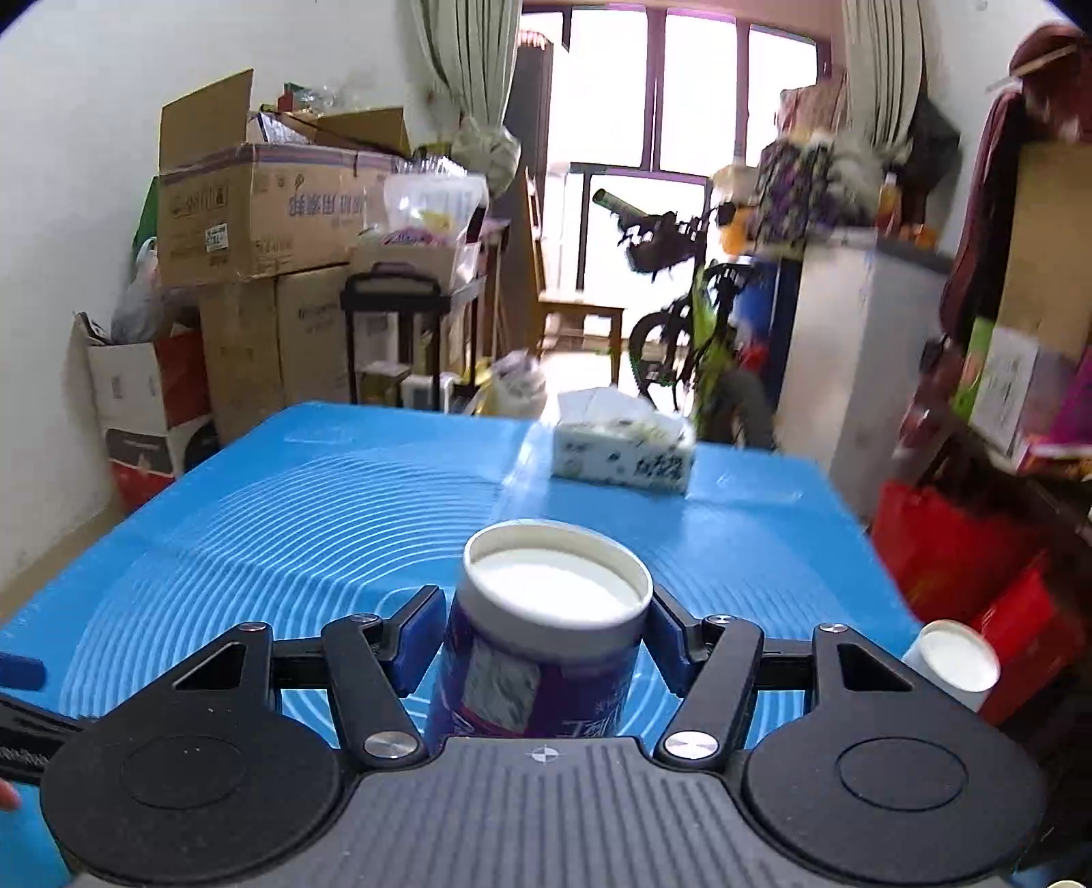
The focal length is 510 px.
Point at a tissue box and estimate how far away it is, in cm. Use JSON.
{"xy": [622, 451], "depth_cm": 46.7}
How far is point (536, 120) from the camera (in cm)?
187.2
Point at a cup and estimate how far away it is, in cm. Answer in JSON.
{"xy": [547, 629], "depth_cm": 12.6}
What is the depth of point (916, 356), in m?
1.065
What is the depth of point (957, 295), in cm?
83.7
